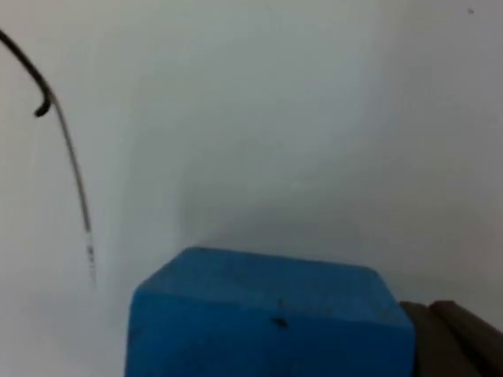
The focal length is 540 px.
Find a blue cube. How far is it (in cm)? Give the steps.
Position in the image: (268, 326)
Endpoints: (129, 320), (409, 320)
Apparent size = 409 - 129 = 280 px
Actual size: about 5.1 cm
Distance from the camera = focal length * actual size / apparent size = 540 * 5.1 / 280 = 9.8 cm
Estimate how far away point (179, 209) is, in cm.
15.1
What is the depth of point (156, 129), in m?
0.150
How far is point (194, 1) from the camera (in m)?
0.147
